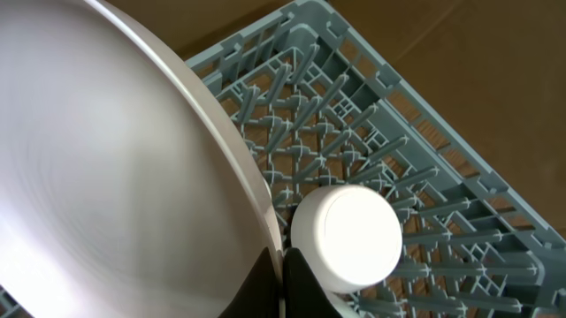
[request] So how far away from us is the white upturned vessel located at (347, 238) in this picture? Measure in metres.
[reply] 0.281
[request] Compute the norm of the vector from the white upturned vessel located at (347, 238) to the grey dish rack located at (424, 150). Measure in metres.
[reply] 0.192
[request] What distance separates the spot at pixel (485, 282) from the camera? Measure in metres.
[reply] 0.387
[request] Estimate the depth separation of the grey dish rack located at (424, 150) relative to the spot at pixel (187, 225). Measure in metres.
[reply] 0.276
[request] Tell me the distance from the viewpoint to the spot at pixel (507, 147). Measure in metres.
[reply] 0.424
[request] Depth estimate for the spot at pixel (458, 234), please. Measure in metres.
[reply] 0.396
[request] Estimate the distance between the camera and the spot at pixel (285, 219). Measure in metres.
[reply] 0.346
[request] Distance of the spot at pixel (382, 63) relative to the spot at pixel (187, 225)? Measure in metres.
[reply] 0.329
